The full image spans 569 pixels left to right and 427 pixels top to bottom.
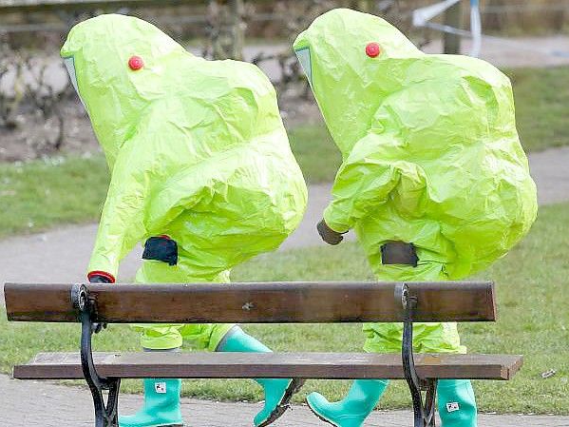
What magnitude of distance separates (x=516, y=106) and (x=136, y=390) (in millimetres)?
16694

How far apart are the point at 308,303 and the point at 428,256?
123cm

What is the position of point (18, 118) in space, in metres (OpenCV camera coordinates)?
(-2.56, -0.92, 26.88)

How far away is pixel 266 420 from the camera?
1146cm

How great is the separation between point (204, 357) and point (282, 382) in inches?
50.7

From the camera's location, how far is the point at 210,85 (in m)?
11.2

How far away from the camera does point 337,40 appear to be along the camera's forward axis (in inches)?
441

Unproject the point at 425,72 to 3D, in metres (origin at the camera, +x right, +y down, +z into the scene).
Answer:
(0.55, -0.55, 10.86)

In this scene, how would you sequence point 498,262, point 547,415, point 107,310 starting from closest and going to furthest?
point 107,310 < point 547,415 < point 498,262

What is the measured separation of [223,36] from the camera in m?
28.0

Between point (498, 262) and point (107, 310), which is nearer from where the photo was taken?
point (107, 310)

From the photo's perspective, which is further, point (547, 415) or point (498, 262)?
point (498, 262)

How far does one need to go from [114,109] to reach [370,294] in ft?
7.47

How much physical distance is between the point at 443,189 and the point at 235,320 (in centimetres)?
114

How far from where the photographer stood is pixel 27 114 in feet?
89.6

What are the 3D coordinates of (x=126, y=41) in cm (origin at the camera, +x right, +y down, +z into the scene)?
(-66, -72, 1163)

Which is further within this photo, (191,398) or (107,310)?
(191,398)

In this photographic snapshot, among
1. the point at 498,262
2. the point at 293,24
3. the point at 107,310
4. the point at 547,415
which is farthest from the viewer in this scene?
the point at 293,24

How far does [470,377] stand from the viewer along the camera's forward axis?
31.2ft

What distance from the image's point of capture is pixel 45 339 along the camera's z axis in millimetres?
14902

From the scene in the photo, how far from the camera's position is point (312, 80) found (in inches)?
448

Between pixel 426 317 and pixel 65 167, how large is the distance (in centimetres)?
1442

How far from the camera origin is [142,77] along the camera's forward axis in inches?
452
